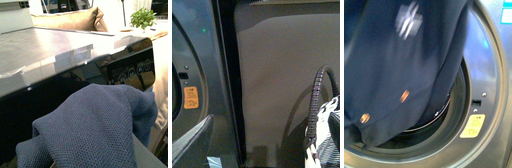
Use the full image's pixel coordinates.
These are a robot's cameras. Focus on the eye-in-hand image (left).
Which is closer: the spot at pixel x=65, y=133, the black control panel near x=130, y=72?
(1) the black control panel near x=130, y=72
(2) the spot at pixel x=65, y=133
(2) the spot at pixel x=65, y=133
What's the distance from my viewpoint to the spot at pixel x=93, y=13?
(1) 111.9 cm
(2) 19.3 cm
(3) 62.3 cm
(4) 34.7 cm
(3) 62.3 cm
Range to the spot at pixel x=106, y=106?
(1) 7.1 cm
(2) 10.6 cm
(1) 7.1 cm
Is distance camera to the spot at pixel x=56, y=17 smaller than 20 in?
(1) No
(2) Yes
(1) No
